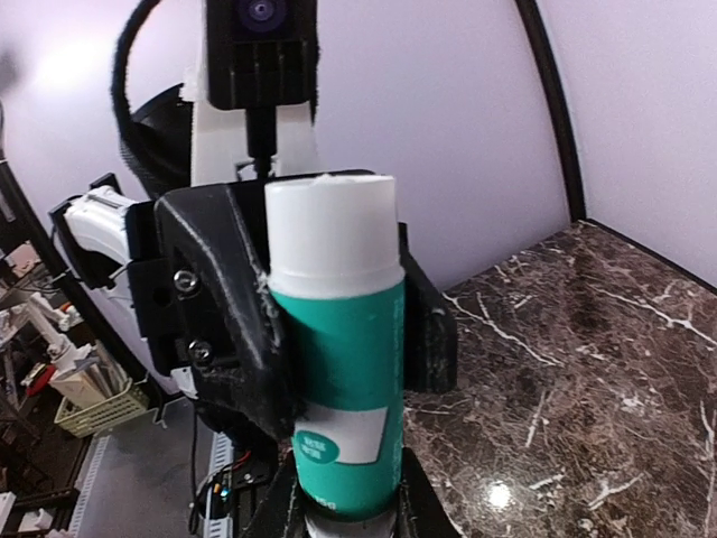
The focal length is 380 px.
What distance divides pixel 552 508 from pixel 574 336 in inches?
10.18

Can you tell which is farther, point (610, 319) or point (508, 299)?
point (508, 299)

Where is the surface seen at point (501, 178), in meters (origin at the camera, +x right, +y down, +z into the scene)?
(0.299, -0.177, 0.695)

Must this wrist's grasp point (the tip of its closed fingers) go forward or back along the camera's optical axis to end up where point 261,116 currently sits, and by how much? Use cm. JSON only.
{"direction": "forward", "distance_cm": 2.6}

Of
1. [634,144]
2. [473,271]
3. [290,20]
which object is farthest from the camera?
[473,271]

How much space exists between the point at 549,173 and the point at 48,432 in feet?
12.210

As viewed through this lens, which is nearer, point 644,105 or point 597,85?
point 644,105

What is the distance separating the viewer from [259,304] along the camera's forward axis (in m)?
0.061

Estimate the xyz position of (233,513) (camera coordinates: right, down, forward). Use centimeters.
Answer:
(-16.2, 34.5, 45.3)

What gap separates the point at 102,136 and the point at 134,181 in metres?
0.101

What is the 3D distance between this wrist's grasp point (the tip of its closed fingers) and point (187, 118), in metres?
0.170

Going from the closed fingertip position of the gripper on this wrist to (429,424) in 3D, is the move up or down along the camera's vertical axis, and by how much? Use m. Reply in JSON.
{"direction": "down", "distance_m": 0.153}

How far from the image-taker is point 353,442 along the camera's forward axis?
0.064 m

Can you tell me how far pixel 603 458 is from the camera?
322 mm

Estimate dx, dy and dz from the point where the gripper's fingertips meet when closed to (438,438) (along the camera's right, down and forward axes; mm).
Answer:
(116, 164, 357)

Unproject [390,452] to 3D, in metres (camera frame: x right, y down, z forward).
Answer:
(0.008, 0.035, 0.069)

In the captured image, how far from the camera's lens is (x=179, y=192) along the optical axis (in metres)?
0.103

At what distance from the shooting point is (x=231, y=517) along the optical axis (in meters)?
0.449

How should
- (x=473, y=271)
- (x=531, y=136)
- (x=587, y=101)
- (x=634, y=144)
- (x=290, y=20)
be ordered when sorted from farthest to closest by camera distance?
(x=473, y=271)
(x=531, y=136)
(x=587, y=101)
(x=634, y=144)
(x=290, y=20)

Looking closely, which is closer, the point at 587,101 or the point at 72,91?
the point at 72,91

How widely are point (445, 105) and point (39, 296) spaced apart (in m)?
1.288

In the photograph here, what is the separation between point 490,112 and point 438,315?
0.693 meters

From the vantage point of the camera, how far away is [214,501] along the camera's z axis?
0.481 m

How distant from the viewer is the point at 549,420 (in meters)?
0.398

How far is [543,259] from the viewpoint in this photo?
0.655 meters

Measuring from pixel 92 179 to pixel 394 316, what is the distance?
0.690 m

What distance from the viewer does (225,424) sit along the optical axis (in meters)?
0.511
